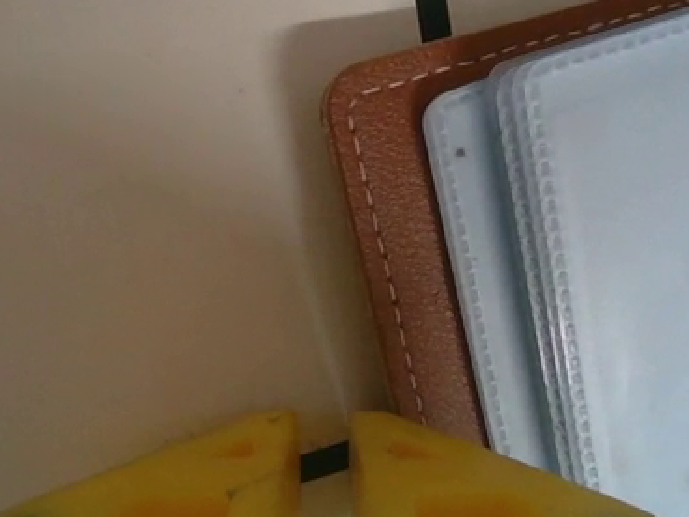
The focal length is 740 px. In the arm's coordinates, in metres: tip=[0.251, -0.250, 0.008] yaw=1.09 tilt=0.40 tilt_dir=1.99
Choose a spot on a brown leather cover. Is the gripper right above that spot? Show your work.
Brown leather cover: at (376, 101)
Going straight down, the gripper lands at: (321, 441)
Error right in the image ≈ 0.004 m
Error up in the image ≈ 0.044 m
Image right, in the arm's axes = (cos(yaw), sin(yaw)) = (cos(1.09), sin(1.09)) = (0.462, 0.887)
Image up, in the arm's axes = (-sin(yaw), cos(yaw)) = (-0.887, 0.462)
Move = error right × image right + error up × image up = 0.004 × (0.462, 0.887) + 0.044 × (-0.887, 0.462) = (-0.037, 0.024) m
Target = tip + move = (0.251, -0.250) + (-0.037, 0.024) = (0.214, -0.226) m
Distance to move = √((-0.037)² + 0.024²) = 0.044 m
Lined up (within 0.02 m)? 0.044 ≥ 0.02, so no
